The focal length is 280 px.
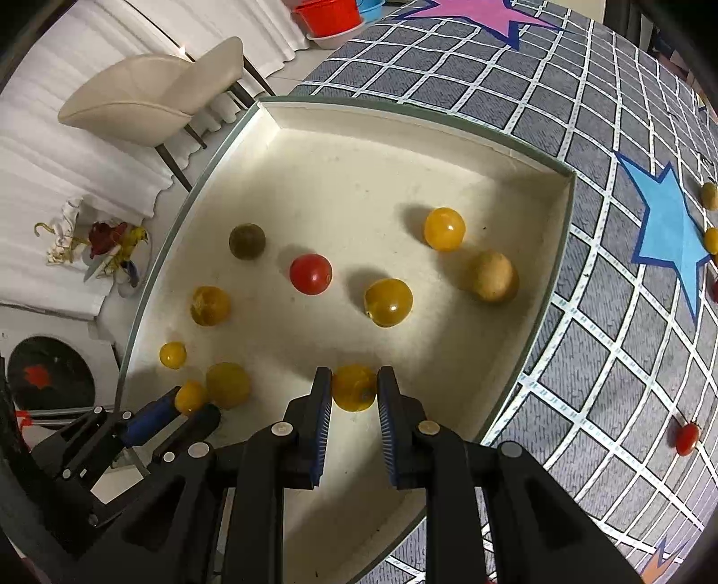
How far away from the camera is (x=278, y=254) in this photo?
160 millimetres

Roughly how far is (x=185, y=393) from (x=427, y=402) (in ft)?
0.464

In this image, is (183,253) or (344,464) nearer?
(344,464)

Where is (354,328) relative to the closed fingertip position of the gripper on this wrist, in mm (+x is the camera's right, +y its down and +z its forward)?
(0, -26, 9)

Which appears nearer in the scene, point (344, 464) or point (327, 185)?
point (344, 464)

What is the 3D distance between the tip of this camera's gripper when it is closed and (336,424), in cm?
2.6

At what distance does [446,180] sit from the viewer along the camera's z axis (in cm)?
13.8

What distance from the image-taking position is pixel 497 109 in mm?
136

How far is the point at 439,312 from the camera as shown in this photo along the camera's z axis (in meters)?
0.128

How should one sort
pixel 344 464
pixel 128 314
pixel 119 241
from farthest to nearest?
pixel 128 314
pixel 119 241
pixel 344 464

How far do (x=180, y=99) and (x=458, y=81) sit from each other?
0.836 metres

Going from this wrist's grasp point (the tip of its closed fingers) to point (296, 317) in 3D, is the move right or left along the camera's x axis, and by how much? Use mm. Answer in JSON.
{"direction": "left", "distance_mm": 31}

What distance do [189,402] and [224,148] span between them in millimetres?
172

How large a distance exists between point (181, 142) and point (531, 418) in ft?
5.251

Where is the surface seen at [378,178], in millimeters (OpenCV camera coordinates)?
(16, -76, 150)

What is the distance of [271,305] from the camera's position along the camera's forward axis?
0.508 feet

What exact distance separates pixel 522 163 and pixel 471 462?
0.134 meters

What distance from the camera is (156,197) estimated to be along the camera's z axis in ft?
3.858

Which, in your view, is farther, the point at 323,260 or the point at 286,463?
the point at 323,260

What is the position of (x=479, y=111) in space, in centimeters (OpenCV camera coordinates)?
(8.8, -13.4, 14.0)

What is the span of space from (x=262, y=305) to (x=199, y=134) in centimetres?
149.6

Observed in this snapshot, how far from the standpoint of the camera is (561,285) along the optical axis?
11.2 cm

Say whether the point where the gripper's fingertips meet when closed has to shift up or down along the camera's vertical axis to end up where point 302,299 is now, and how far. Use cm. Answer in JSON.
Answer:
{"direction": "up", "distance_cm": 4.0}

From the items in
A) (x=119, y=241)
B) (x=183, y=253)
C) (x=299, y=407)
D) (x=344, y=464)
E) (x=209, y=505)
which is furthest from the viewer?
(x=119, y=241)

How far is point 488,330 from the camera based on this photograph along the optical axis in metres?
0.119

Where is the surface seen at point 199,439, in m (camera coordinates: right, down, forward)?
(-0.090, 0.078, 0.131)

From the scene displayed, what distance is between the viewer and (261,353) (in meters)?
0.152
